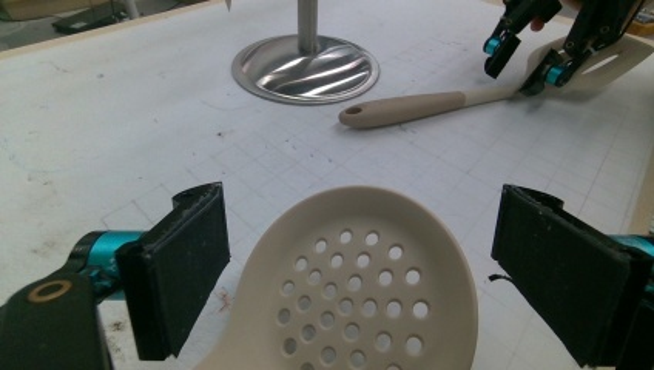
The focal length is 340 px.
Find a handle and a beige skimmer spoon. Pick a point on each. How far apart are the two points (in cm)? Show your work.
Handle: pixel (391, 111), depth ≈ 27.1 cm
Beige skimmer spoon: pixel (355, 299), depth ≈ 14.2 cm
Offset across the image ≈ 11.5 cm
Depth offset = 27.1 − 14.2 = 12.9 cm
Straight-line distance = √(offset across the image² + depth offset²) = √(11.5² + 12.9²) = 17.3 cm
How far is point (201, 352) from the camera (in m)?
0.15
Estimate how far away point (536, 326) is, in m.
0.17
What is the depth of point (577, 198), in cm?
23.1
